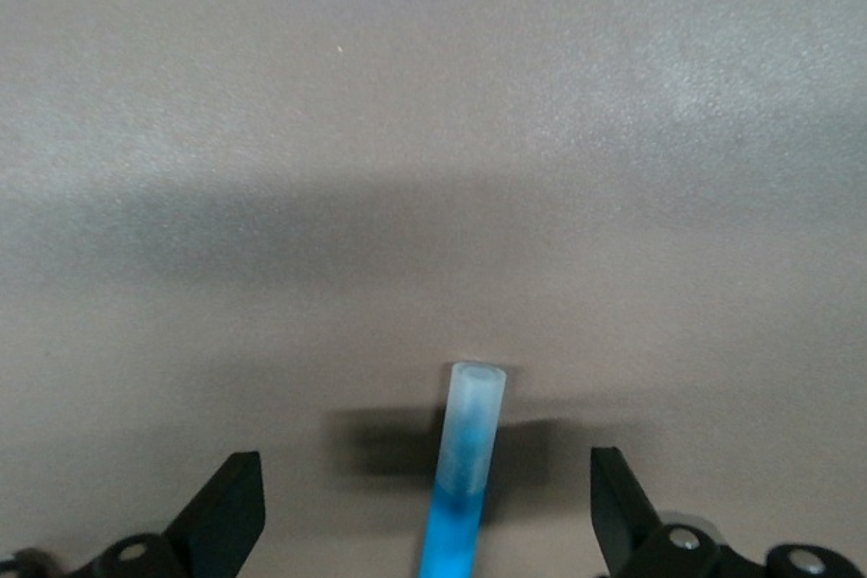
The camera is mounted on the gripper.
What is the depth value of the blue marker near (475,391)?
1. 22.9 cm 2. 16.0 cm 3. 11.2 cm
2
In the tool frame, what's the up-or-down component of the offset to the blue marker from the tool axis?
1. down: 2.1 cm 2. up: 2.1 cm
2
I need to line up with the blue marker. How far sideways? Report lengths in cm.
Right: 1.4 cm.
